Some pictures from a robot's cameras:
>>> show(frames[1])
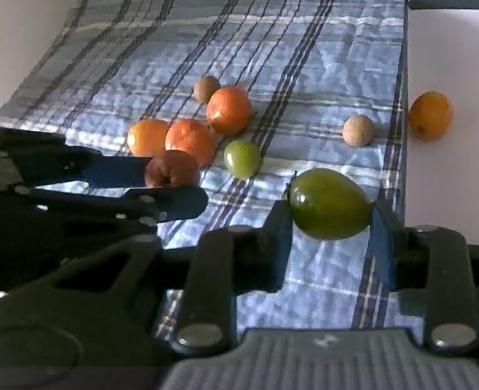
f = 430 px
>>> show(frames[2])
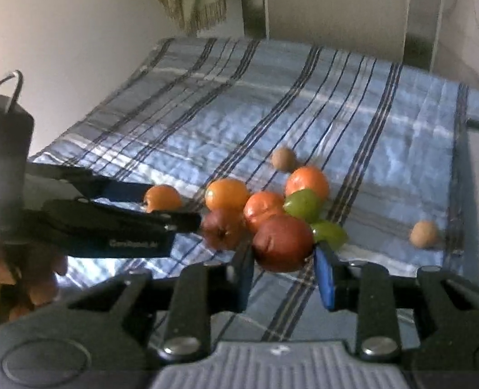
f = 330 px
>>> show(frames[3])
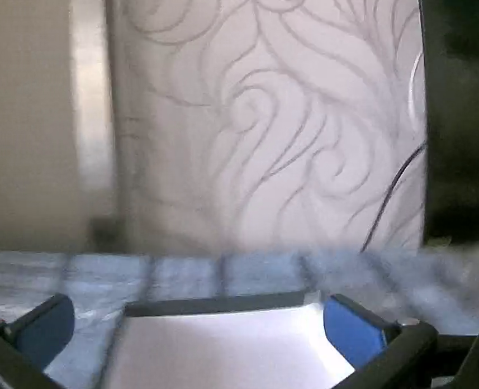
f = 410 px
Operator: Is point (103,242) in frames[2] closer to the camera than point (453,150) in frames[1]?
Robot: yes
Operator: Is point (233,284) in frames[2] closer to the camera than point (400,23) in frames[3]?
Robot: yes
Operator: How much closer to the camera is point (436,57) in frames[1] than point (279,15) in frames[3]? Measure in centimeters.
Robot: 26 cm
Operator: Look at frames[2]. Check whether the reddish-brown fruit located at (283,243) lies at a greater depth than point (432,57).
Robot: no
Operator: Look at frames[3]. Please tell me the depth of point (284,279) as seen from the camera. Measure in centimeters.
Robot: roughly 49 cm
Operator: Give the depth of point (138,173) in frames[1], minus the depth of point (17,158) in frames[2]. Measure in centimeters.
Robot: 11 cm
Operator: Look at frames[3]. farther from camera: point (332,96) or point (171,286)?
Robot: point (332,96)
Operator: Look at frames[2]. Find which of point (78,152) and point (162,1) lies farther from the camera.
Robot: point (162,1)
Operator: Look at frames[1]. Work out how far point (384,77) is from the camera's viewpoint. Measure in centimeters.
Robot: roughly 35 cm
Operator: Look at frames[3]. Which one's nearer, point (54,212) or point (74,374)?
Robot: point (74,374)
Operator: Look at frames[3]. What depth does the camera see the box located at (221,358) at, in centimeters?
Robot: roughly 33 cm
